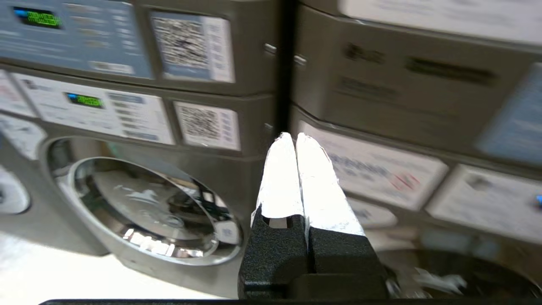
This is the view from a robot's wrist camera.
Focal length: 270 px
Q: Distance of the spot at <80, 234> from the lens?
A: ~1.084 meters
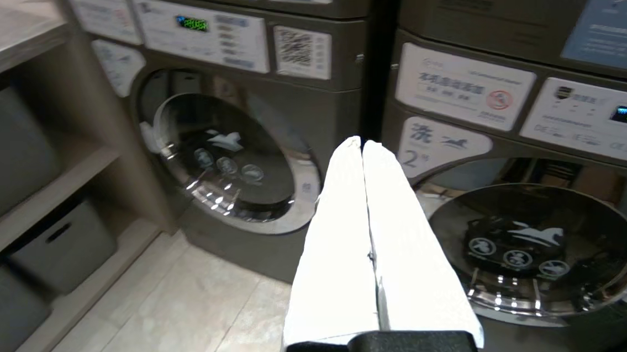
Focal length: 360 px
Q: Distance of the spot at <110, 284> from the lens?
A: ~1.364 meters
